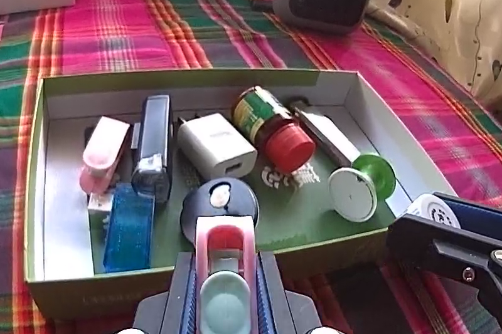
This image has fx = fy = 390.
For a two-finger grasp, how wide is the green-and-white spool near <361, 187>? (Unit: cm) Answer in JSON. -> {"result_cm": 3.0}
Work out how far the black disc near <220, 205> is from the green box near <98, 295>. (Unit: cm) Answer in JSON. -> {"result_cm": 7.5}
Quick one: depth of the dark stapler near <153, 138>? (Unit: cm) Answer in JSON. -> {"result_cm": 21.3}
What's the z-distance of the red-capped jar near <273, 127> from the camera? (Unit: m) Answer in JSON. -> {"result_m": 0.237}
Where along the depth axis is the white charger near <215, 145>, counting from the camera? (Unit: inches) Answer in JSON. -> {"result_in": 8.9}
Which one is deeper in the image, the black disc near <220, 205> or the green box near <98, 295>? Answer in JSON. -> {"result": "black disc"}
